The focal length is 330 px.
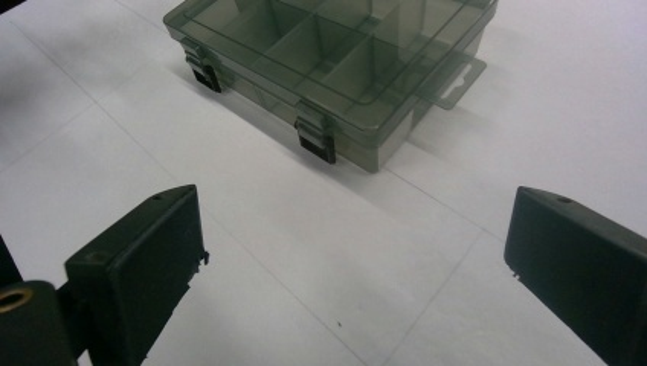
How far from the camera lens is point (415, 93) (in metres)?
0.18

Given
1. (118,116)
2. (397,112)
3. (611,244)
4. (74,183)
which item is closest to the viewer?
(611,244)

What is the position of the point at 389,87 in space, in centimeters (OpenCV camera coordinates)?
(3.6, -5.1, 17.9)

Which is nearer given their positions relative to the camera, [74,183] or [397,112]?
[397,112]

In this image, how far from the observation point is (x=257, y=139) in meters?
0.24

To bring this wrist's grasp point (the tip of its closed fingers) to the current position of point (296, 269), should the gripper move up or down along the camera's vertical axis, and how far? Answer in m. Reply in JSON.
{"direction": "down", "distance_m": 0.042}

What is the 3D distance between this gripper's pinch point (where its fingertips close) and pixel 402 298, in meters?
0.09

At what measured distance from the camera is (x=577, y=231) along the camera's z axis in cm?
7.2

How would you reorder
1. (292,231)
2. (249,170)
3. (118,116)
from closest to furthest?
(292,231)
(249,170)
(118,116)

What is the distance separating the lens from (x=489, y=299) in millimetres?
163

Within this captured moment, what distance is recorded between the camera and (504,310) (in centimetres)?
16.0

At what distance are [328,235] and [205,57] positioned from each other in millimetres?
162

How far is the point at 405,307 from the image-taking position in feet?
0.55

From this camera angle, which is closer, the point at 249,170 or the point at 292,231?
the point at 292,231

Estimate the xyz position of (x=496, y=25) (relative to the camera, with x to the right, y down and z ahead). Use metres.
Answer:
(0.135, -0.123, 0.256)

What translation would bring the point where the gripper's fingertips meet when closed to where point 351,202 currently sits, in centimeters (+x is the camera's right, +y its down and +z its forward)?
(0.9, 0.5, 9.0)

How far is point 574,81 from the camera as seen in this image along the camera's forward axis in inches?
8.61

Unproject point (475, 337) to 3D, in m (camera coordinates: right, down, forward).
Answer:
(0.072, 0.074, 0.156)

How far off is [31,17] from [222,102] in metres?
0.31

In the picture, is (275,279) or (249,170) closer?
(275,279)

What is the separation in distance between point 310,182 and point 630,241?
0.538 ft

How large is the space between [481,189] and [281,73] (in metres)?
0.14

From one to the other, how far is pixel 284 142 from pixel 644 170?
0.695 feet

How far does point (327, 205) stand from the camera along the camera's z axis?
20.4 cm

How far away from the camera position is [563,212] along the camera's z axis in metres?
0.08

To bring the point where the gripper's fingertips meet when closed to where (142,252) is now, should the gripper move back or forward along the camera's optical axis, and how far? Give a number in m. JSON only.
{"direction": "back", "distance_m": 0.046}

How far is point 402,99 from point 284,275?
0.12 m
